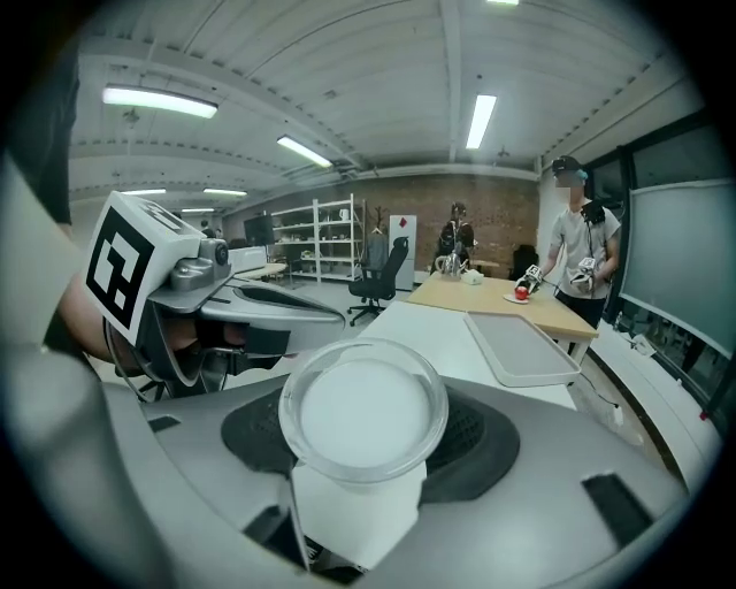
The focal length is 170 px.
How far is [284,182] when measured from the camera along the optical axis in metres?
4.26

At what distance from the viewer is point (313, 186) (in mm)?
4272

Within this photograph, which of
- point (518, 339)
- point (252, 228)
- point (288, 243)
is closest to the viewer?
point (518, 339)

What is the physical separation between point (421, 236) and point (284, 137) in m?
3.12

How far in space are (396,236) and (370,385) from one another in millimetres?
3422

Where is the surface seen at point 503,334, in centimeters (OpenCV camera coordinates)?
(46.0, 14.9, 49.2)

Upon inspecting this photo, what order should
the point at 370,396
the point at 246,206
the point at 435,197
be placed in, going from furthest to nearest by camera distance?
the point at 246,206 → the point at 435,197 → the point at 370,396

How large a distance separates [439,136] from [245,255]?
338.1cm

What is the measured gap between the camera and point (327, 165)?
276.5cm

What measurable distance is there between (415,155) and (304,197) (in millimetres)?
3165

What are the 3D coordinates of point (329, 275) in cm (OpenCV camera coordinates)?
(-92.3, -36.0, 417.2)

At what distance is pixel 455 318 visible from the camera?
65.5cm

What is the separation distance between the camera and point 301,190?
444.1 cm

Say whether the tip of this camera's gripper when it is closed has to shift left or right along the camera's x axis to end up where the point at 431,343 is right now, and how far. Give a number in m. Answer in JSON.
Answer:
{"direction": "right", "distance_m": 0.202}

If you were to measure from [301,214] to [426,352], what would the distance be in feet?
15.64

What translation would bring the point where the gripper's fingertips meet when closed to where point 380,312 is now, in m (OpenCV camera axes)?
(0.176, 0.239, 2.169)

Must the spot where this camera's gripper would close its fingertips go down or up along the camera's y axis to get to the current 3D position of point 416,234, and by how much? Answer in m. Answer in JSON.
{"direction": "up", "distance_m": 1.301}

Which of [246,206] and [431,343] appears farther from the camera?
[246,206]

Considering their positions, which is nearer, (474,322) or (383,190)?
(474,322)

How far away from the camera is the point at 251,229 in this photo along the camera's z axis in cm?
375.4

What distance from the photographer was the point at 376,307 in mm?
2295

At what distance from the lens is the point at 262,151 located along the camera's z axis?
2514 mm

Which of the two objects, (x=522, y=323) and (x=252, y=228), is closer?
(x=522, y=323)

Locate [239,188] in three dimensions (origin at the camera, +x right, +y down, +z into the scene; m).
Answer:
(-3.925, -3.148, 4.186)

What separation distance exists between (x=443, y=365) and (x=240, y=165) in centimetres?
456.6

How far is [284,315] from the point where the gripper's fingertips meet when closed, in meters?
0.07

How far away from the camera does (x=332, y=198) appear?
4.15 meters
